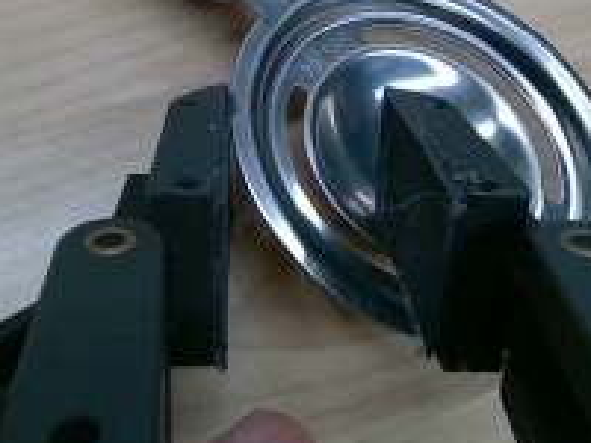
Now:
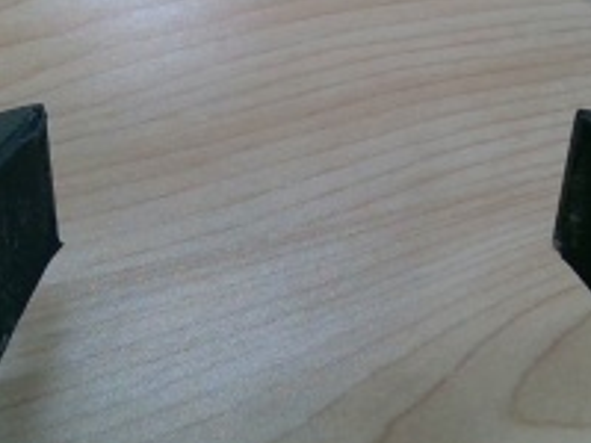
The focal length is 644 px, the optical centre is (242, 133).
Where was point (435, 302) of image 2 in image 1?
hidden
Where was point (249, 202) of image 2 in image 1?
out of view
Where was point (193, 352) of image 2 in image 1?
out of view
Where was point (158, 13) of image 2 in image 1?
out of view
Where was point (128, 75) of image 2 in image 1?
out of view
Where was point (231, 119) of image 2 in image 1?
out of view
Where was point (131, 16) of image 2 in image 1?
out of view
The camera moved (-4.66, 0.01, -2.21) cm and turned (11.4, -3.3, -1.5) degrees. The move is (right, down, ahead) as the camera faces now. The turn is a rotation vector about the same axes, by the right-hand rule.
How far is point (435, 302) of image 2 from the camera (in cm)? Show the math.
In image 1: hidden, so can't triangulate
Depth by eye ≈ 12.7 cm
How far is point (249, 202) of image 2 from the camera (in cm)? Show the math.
In image 1: out of view, so can't triangulate
Depth by eye ≈ 13.4 cm
